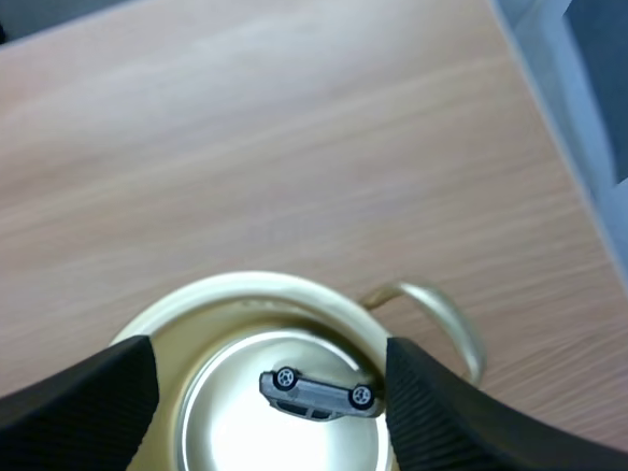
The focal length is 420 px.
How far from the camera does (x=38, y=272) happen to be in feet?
0.938

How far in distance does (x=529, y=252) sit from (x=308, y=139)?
0.154 m

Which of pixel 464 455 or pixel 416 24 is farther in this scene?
pixel 416 24

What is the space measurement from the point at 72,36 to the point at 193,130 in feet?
0.470

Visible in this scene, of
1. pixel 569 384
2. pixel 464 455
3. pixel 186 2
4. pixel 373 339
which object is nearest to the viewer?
pixel 464 455

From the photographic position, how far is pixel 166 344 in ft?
0.656

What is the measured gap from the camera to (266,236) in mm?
268

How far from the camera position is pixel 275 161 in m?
0.280

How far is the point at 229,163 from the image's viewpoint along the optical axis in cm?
28.5

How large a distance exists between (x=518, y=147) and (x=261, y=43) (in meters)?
0.192

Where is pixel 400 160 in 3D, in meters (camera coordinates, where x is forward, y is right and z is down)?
(0.266, 0.055, -0.048)

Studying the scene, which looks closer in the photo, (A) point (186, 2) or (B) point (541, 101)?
(B) point (541, 101)

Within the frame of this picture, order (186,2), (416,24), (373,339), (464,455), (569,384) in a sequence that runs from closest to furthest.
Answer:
(464,455) → (373,339) → (569,384) → (416,24) → (186,2)

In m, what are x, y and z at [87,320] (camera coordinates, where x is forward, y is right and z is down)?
(0.272, -0.148, 0.056)

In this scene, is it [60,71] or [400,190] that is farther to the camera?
[60,71]

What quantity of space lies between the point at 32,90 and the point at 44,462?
34.4 cm

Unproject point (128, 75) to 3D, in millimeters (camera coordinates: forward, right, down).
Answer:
(316, -141, -121)

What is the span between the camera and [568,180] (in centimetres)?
24.6

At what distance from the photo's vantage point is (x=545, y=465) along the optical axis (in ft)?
0.175

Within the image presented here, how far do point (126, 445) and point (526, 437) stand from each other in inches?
3.48

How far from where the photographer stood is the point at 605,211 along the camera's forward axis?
310mm

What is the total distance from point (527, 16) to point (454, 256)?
0.305 meters

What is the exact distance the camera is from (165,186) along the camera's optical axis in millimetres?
288
